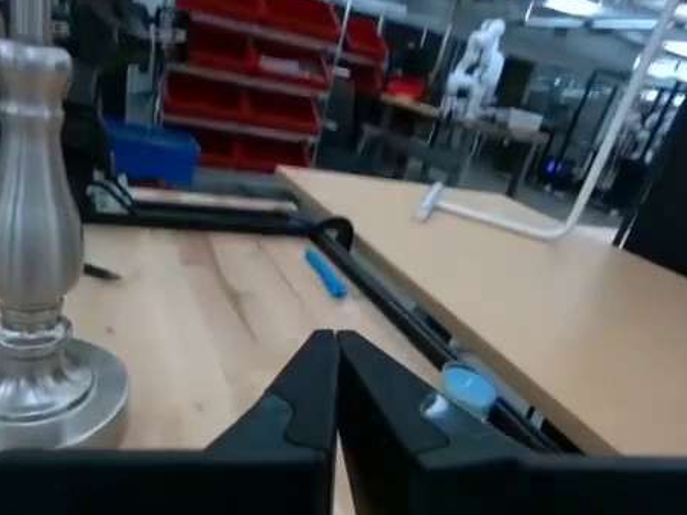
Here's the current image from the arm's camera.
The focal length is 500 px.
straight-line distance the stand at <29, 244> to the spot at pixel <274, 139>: 11 feet
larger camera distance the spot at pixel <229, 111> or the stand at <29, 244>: The spot at pixel <229, 111>
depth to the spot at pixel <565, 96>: 18 feet
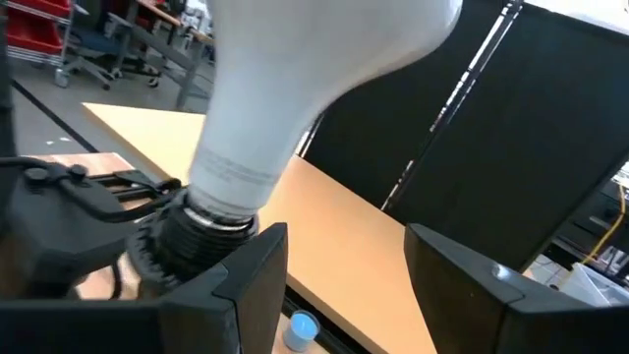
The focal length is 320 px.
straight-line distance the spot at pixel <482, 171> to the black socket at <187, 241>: 4 feet
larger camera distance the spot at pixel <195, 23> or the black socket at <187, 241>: The spot at pixel <195, 23>
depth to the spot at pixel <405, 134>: 4 feet
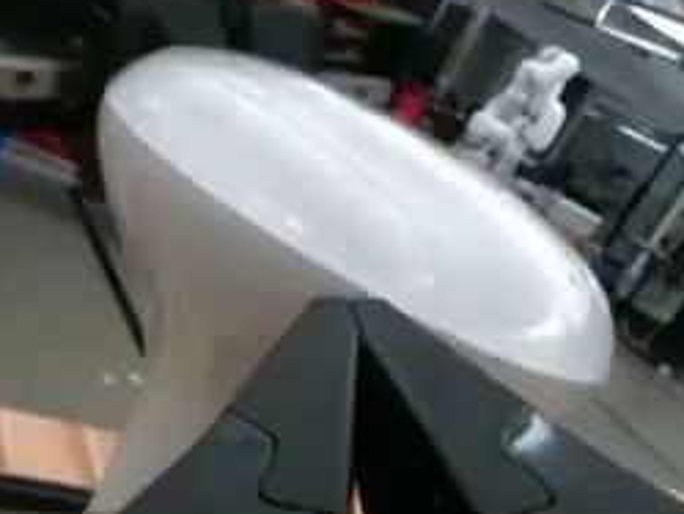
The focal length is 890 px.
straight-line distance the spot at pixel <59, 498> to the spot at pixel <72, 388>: 6 feet
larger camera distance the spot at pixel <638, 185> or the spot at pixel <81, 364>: The spot at pixel <638, 185>
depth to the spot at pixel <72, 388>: 8 feet
